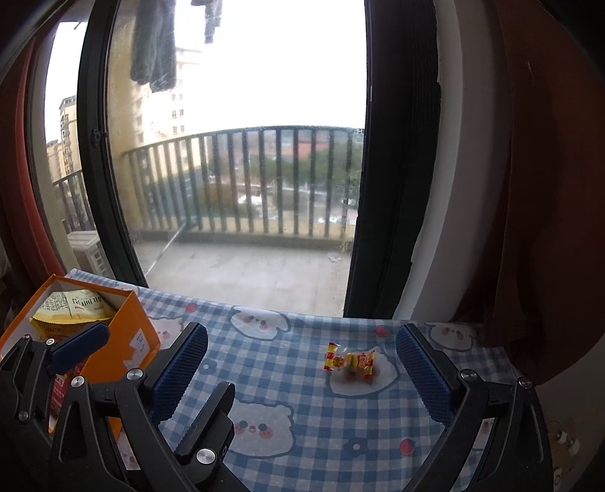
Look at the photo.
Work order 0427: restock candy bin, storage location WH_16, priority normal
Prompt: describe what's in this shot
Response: Dark gripper jaws reach over a table with a blue checked cloth, an orange box on the left and a small red and yellow wrapped item, in front of a glass door to a balcony.

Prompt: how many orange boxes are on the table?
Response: Just one

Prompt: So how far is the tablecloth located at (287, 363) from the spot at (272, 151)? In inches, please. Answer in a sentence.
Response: My estimate is 15.9 inches.

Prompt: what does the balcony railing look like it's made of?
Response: It looks like painted metal bars.

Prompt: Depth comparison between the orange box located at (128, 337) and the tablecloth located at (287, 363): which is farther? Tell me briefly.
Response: Looks like the tablecloth.

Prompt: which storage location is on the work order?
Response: WH_16

